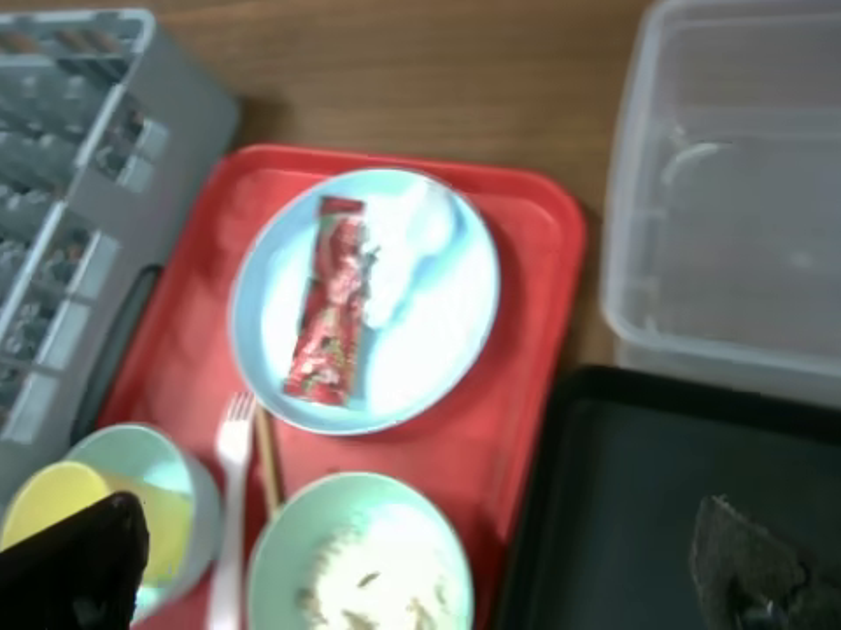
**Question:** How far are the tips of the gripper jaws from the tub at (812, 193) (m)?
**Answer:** I'd put it at 0.340 m.

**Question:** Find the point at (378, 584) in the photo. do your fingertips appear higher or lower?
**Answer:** In the photo, the fingertips appear higher than the point at (378, 584).

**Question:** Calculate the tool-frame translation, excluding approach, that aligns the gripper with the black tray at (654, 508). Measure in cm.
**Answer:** The gripper should go 12.3 cm right and 14.5 cm down.

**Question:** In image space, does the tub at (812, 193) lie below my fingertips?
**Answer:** No.

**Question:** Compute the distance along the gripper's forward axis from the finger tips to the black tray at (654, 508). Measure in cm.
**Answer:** Close to 15.7 cm.

